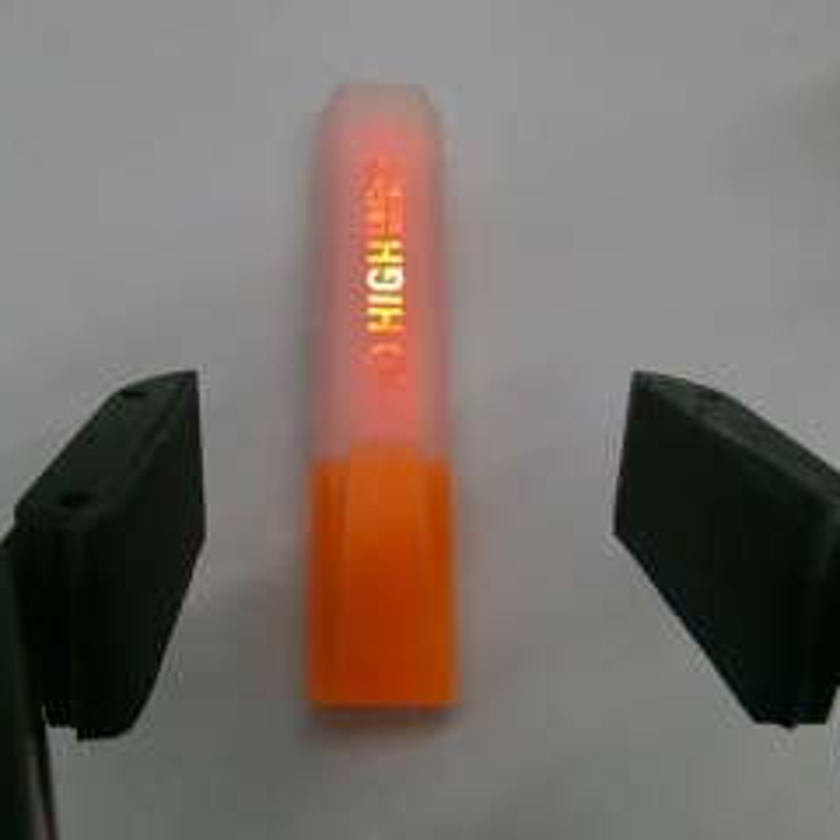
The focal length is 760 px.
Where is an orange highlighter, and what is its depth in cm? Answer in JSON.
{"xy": [383, 610], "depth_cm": 12.1}
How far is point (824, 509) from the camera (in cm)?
7.2
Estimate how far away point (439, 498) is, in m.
0.128
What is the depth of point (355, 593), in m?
0.121
